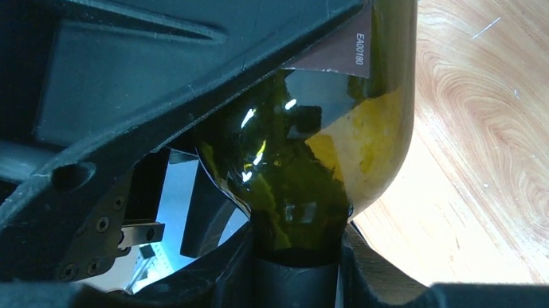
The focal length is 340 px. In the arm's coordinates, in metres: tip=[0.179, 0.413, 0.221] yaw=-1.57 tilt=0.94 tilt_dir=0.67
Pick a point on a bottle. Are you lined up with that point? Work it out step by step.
Bottle: pixel (303, 144)
Going straight down, the gripper lands at: (453, 169)
Error right in the image ≈ 0.035 m, after correcting for the viewing angle (in raw pixels, the point is left of the landing spot)
Error up in the image ≈ 0.039 m
Image right, in the arm's axes = (cos(yaw), sin(yaw)) = (cos(-1.57), sin(-1.57)) = (0.001, -1.000)
Image up, in the arm's axes = (-sin(yaw), cos(yaw)) = (1.000, 0.001)
Move = error right × image right + error up × image up = 0.035 × (0.001, -1.000) + 0.039 × (1.000, 0.001) = (0.039, -0.035) m
Goal = tip + move = (0.179, 0.413) + (0.039, -0.035) = (0.218, 0.378) m
Distance to move = √(0.039² + (-0.035)²) = 0.052 m
Lined up (within 0.02 m)? 0.052 ≥ 0.02, so no
